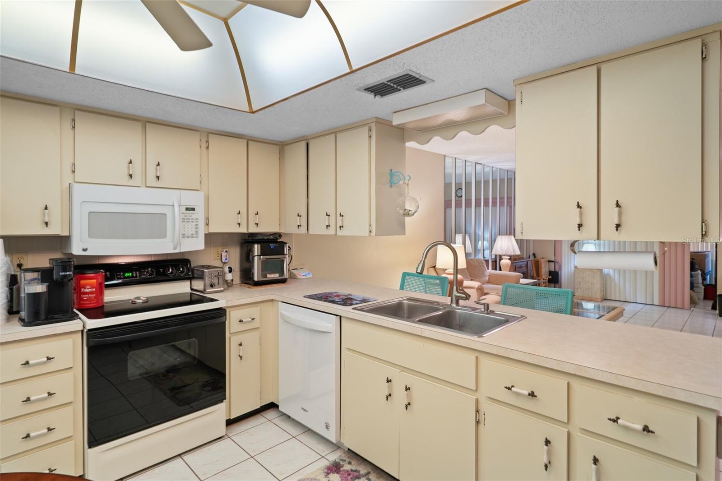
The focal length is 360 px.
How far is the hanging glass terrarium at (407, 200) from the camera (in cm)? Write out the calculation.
Endpoints: (396, 170), (410, 217)
True span ≈ 32.7 cm
Span in pixels = √((410 - 396)² + (217 - 170)²) = 49 px
Distance = focal length × true span / span in pixels = 360 × 32.7 / 49 = 240.2 cm
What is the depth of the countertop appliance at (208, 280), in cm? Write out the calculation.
Endpoints: (190, 281), (225, 281)
True span ≈ 26.5 cm
Span in pixels = 225 - 190 = 35 px
Distance = focal length × true span / span in pixels = 360 × 26.5 / 35 = 272.6 cm
